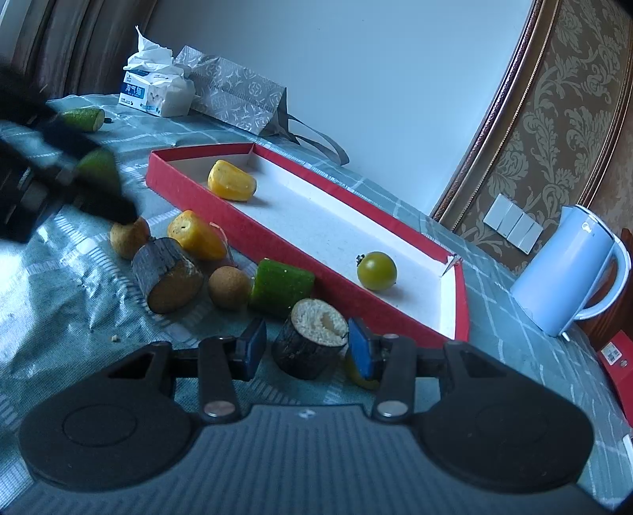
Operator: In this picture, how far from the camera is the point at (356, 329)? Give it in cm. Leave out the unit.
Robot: 12.2
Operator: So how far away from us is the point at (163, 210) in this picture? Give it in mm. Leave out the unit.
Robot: 234
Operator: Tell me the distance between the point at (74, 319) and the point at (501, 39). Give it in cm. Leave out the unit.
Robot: 97.4
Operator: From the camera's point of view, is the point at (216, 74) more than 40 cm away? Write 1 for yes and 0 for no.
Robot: 1
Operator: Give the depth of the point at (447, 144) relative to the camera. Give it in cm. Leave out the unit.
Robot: 68.0
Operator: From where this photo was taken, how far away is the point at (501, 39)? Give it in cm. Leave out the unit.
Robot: 50.5
